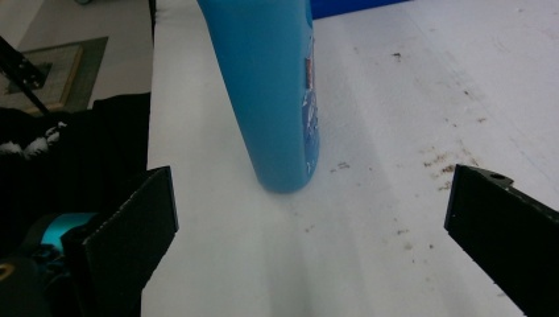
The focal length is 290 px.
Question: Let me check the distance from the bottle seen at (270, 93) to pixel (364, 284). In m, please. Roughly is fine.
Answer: 0.14 m.

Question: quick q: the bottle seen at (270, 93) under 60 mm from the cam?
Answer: No.

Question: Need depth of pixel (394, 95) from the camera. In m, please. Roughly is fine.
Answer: 0.27 m.

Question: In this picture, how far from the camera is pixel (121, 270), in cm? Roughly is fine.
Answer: 7 cm.

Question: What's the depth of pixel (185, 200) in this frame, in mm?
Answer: 232 mm.

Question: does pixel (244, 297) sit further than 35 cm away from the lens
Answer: No.

